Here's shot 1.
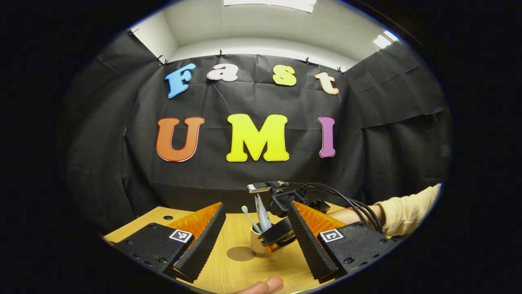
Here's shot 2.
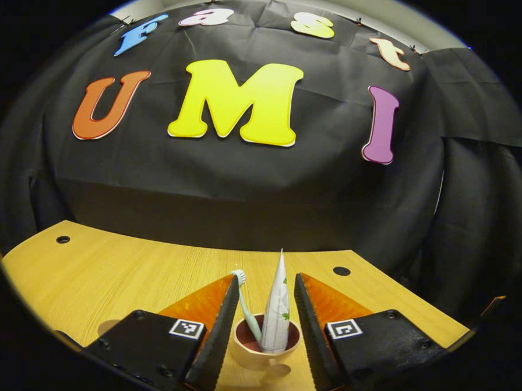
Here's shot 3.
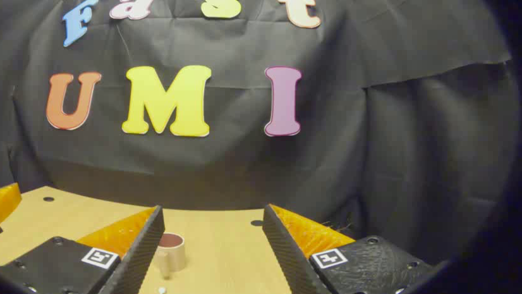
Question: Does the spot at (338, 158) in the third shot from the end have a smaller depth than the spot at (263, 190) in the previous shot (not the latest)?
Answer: No

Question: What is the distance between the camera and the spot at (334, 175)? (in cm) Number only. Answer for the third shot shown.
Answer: 85.1

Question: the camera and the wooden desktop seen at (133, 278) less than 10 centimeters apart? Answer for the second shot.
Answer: No

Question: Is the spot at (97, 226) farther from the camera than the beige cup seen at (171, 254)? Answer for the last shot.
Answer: Yes

